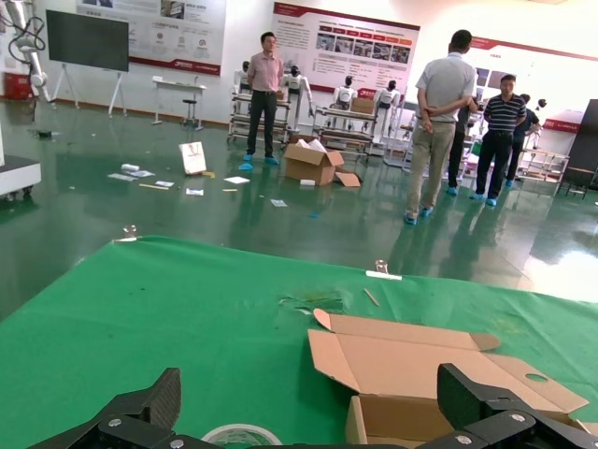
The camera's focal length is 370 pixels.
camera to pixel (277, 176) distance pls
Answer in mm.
about 4215 millimetres
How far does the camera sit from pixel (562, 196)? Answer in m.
about 5.378 metres
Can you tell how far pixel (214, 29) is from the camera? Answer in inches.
about 204.5 inches
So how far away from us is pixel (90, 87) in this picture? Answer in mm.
about 5459 millimetres
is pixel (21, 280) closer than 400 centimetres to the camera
yep
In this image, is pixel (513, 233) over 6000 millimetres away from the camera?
nope
